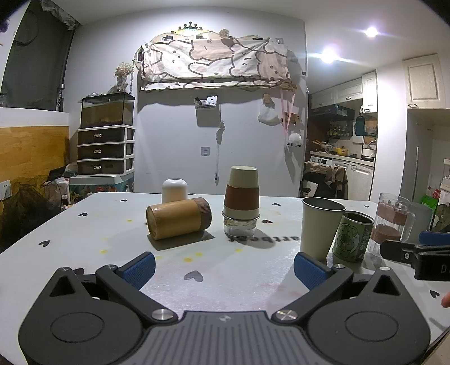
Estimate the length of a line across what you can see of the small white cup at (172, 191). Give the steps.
True size ≈ 5.7 cm
Edge pixels: (161, 191), (187, 191)
Size in pixels = 187 - 161 = 26 px
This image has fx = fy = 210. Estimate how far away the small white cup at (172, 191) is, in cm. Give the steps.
Depth = focal length · true size / size in pixels = 210 · 5.7 / 26 = 46.0 cm
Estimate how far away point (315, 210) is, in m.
0.317
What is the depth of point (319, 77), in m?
2.224
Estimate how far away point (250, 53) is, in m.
1.070
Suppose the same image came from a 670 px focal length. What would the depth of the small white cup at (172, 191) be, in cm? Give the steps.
Depth = focal length · true size / size in pixels = 670 · 5.7 / 26 = 146.9 cm
